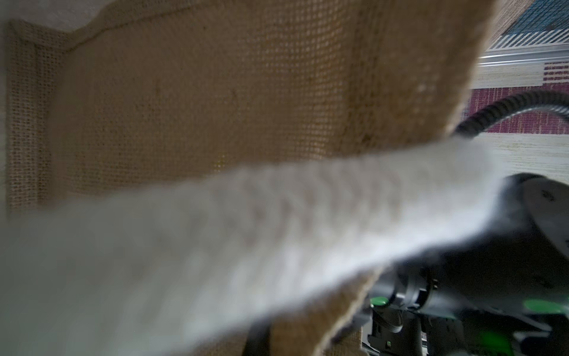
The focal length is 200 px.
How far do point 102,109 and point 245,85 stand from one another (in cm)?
8.8

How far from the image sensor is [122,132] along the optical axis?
4.24 inches

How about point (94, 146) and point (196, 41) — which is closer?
point (196, 41)

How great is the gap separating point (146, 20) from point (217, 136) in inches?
2.67

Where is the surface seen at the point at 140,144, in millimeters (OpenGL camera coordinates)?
(-74, 15, -105)

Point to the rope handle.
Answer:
[215, 246]

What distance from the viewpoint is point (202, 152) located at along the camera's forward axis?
0.325ft

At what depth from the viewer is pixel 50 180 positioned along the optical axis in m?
0.125

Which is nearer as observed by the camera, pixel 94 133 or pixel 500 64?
pixel 94 133

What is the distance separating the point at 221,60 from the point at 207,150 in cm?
3.9

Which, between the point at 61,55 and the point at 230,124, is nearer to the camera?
the point at 230,124

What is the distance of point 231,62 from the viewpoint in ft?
0.288

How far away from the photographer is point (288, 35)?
0.250ft

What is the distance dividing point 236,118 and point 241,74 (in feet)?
0.059

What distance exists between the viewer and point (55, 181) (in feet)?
0.406

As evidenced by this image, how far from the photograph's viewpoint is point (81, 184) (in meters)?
0.116

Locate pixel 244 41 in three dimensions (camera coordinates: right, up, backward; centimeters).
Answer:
(-1.4, 5.3, -8.4)

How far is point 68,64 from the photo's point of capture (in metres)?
0.124
